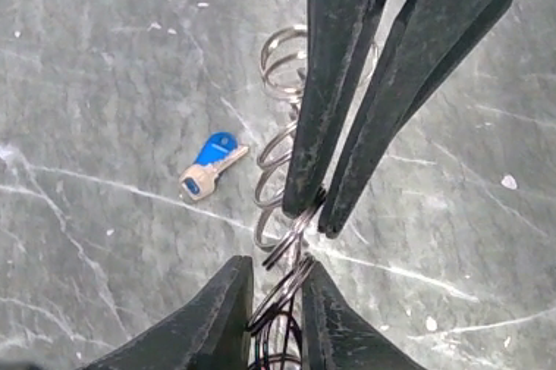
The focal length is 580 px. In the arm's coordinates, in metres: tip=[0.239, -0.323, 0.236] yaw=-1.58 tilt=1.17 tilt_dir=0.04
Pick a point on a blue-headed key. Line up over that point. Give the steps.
Blue-headed key: at (222, 151)
Where the gripper would land: (353, 339)
Offset right in the image ≈ -0.088 m
Offset up in the image ≈ 0.129 m
Image right, in the arm's axes = (cos(yaw), sin(yaw)) = (cos(-1.58), sin(-1.58)) = (-0.009, -1.000)
Image up, in the arm's axes = (-sin(yaw), cos(yaw)) = (1.000, -0.009)
Move = offset right * image right + offset up * image up = -0.088 * (-0.009, -1.000) + 0.129 * (1.000, -0.009) = (0.130, 0.087) m
New position = tip + move = (0.239, -0.323) + (0.130, 0.087) = (0.369, -0.236) m
Distance to move = sqrt(0.130^2 + 0.087^2) = 0.156 m
Lined up before moving (within 0.02 m)? 0.156 >= 0.02, so no
